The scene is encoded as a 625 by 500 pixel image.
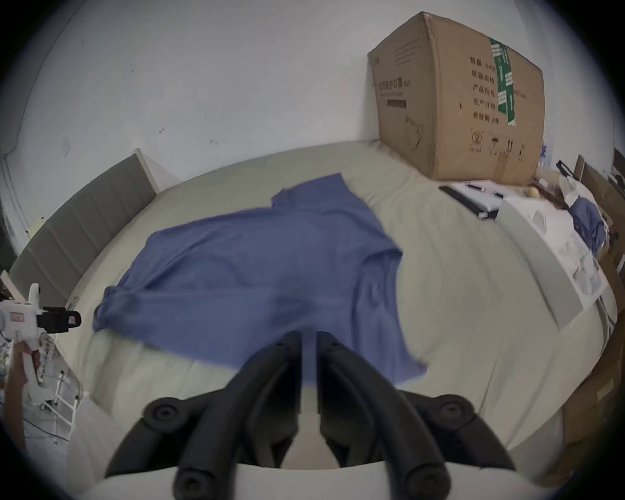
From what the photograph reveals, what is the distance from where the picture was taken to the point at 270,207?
42.4cm

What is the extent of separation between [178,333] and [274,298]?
0.518ft

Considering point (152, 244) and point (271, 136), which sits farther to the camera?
point (271, 136)

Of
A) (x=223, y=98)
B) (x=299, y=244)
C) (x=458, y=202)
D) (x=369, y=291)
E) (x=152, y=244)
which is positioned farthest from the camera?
(x=223, y=98)

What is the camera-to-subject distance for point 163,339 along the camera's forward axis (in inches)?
8.57

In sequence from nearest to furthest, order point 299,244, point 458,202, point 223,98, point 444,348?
1. point 444,348
2. point 299,244
3. point 458,202
4. point 223,98

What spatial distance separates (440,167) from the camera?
44.2 cm

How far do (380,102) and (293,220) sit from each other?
0.831 metres

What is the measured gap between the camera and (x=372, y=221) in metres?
0.335

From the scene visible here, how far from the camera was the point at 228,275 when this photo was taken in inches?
11.96

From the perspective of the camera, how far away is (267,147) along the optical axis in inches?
38.18

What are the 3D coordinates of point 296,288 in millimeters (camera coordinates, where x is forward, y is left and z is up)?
(265, 22, -54)

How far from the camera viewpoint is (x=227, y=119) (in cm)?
84.6

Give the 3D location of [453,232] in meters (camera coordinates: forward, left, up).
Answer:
(0.298, -0.261, 0.033)

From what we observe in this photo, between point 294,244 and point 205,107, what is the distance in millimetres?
1057

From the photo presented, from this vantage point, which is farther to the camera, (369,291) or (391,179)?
(391,179)

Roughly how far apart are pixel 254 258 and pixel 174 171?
3.941ft

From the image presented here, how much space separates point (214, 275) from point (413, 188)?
0.485 m

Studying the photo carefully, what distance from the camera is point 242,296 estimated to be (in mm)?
263

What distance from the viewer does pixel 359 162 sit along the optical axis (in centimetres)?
62.2

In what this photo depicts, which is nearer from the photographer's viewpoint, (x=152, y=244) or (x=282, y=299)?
(x=282, y=299)

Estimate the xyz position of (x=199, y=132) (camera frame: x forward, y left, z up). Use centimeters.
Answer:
(87.2, 64.9, 69.1)

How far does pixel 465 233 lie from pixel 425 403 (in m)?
0.358
